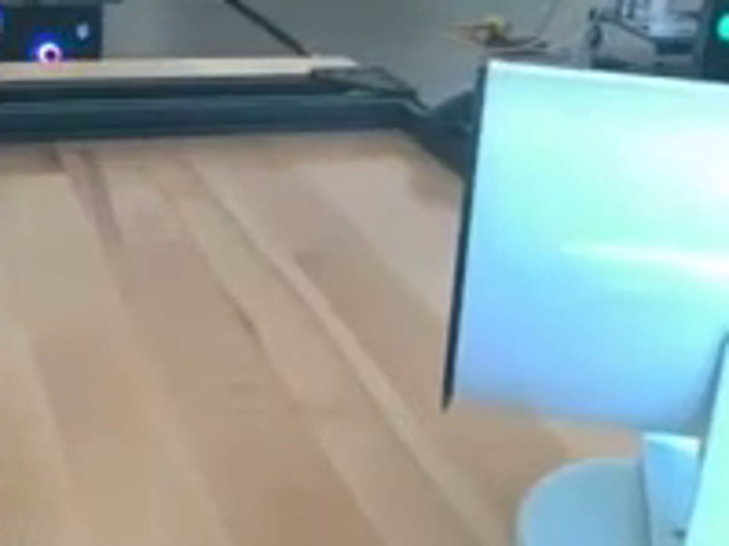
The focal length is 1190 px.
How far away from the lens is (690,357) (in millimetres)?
327

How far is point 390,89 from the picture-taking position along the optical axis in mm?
882

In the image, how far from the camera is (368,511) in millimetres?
427

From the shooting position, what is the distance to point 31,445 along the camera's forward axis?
0.44m

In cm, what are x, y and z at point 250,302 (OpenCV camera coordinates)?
(-5.6, 1.3, 57.1)

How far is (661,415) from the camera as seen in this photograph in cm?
34.1

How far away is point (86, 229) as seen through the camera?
63.1 centimetres

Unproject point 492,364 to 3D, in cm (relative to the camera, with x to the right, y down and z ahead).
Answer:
(3.4, 2.4, 33.0)

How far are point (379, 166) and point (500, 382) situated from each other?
457 millimetres

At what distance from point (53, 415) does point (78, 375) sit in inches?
1.36

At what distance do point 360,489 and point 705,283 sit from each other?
0.554ft

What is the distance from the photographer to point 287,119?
2.738 feet

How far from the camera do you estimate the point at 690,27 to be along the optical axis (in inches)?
148.43

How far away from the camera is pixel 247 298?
1.888 ft

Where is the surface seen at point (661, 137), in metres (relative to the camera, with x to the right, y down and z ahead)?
(0.080, -0.037, 0.327)
